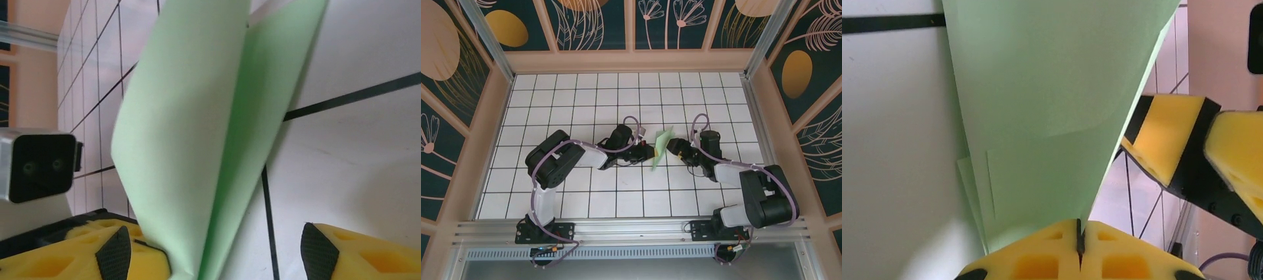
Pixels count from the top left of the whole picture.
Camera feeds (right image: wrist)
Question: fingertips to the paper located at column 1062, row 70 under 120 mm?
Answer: Yep.

